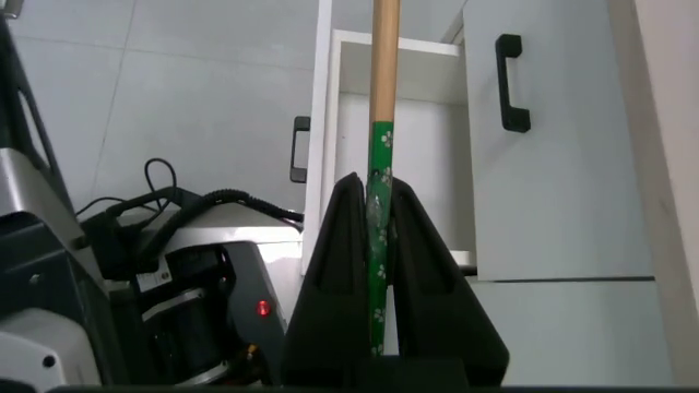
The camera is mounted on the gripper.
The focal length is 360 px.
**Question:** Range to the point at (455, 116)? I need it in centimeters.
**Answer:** roughly 63.4 cm

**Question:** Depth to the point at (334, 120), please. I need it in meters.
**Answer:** roughly 0.482 m

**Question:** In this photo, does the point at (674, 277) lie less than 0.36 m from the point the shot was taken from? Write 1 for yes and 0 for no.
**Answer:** 1

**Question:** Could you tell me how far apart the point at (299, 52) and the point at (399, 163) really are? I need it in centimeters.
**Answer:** roughly 58.4 cm

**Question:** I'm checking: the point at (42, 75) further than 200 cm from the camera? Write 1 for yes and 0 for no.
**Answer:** 0

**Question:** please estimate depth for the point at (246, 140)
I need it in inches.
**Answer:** roughly 37.5 in

